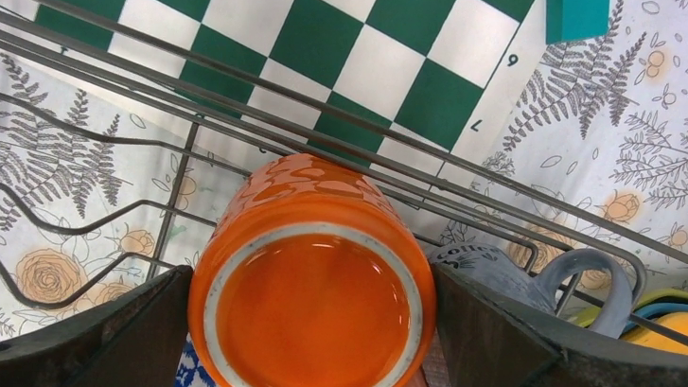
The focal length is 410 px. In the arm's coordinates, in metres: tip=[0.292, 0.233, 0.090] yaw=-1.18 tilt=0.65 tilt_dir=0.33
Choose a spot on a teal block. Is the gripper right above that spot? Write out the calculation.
Teal block: at (567, 28)
Where the gripper would land: (311, 273)
Error right in the image ≈ 0.133 m
Error up in the image ≈ 0.100 m
Image right, in the arm's axes = (cos(yaw), sin(yaw)) = (cos(-1.18), sin(-1.18)) = (0.381, -0.925)
Image up, in the arm's axes = (-sin(yaw), cos(yaw)) = (0.925, 0.381)
Move = error right × image right + error up × image up = 0.133 × (0.381, -0.925) + 0.100 × (0.925, 0.381) = (0.143, -0.085) m
New position = tip + move = (0.292, 0.233) + (0.143, -0.085) = (0.435, 0.148) m
Length of the move = √(0.143² + (-0.085)²) = 0.166 m
Lined up (within 0.02 m)? 0.166 ≥ 0.02, so no
